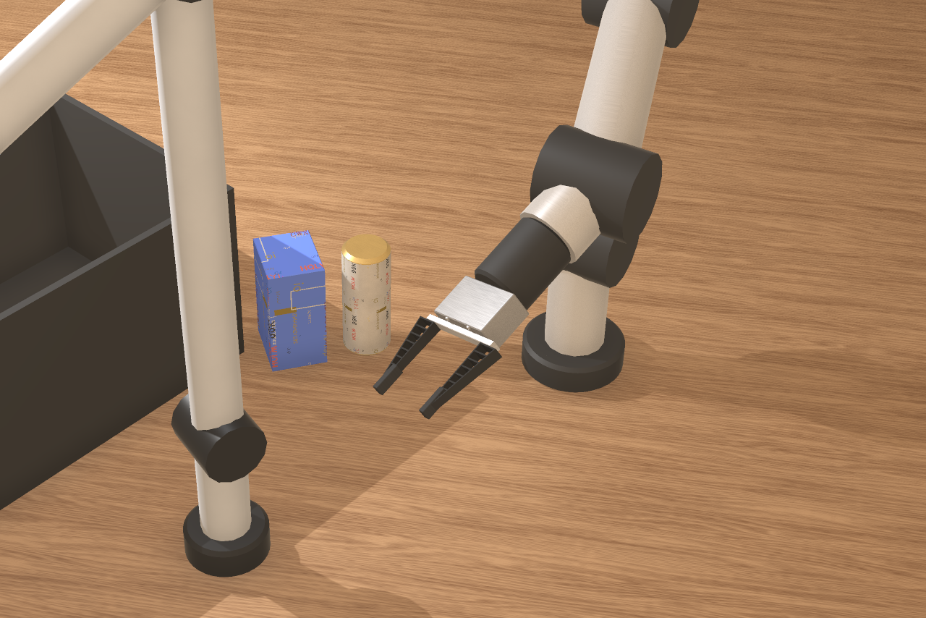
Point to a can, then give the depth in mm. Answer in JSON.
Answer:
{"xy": [366, 294], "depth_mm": 1857}

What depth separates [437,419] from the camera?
72.34 inches

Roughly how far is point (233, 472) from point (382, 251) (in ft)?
1.19

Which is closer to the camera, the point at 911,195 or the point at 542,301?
the point at 542,301

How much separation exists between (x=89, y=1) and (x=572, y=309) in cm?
73.3

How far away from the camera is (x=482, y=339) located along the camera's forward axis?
1505mm

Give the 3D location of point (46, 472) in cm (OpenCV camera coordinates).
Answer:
(-42.0, 16.5, 174.3)

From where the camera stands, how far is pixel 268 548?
1.67 meters

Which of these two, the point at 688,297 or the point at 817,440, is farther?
the point at 688,297

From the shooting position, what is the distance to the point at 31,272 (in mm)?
2011

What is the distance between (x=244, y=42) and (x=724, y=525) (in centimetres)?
109.4

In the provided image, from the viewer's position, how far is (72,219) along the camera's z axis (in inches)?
79.35

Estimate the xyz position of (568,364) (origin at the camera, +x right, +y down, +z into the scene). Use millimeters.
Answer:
(114, 60, 1861)

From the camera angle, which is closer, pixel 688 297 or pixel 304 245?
pixel 304 245

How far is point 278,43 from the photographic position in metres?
2.45

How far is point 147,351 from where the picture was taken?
70.23 inches

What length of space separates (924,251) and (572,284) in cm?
53.4

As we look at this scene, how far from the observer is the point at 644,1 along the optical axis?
5.497 feet
